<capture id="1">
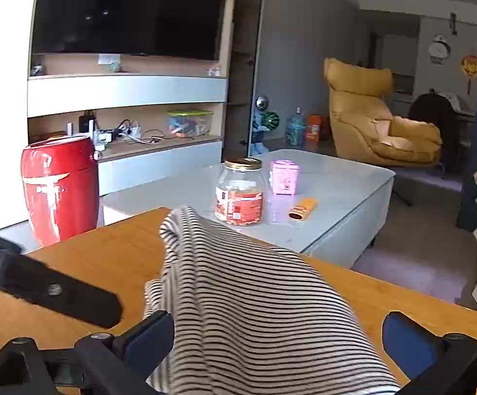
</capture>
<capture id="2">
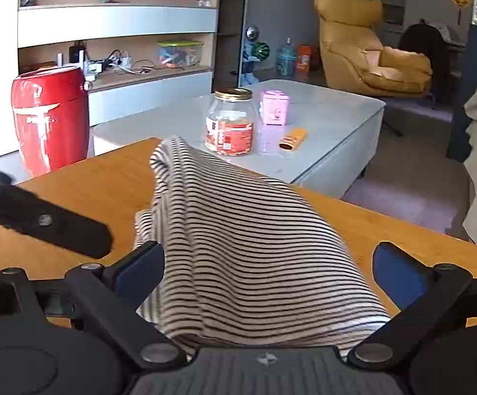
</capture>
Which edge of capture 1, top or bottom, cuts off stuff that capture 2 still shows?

Bottom.

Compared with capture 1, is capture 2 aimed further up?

No.

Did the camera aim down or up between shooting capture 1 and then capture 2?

Down.

